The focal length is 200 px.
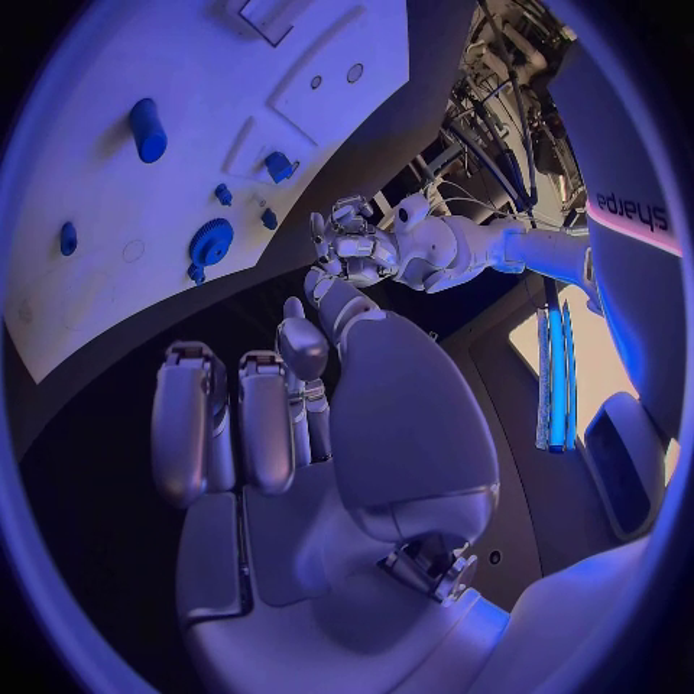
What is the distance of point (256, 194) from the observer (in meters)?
0.209

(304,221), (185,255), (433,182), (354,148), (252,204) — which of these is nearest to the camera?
(185,255)

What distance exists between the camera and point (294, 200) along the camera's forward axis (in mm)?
288

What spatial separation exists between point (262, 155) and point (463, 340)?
3057 millimetres

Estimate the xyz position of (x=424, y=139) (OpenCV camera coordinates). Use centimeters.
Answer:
(23.4, -47.1, 40.4)

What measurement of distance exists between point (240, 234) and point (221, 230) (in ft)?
0.212

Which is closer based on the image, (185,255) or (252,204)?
(185,255)

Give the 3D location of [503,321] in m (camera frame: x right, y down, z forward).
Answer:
(2.260, -0.283, 2.160)

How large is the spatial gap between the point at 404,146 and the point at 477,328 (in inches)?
110.92

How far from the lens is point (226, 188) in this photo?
156 mm

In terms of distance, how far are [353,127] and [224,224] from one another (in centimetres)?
21.0

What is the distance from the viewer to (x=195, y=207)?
5.76 inches

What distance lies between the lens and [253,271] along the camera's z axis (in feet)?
1.317

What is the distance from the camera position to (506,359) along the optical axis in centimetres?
176.6

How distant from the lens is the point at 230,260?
0.932ft

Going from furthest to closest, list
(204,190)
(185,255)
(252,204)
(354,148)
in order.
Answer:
1. (354,148)
2. (252,204)
3. (185,255)
4. (204,190)

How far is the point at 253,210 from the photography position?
230 millimetres

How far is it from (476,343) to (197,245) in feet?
9.666

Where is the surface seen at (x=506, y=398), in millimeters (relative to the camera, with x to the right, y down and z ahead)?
(1617, 403, 1484)

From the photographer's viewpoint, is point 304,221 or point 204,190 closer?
point 204,190

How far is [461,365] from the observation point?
2.255 meters

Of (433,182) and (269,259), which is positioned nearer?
(269,259)

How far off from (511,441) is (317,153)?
195.7cm
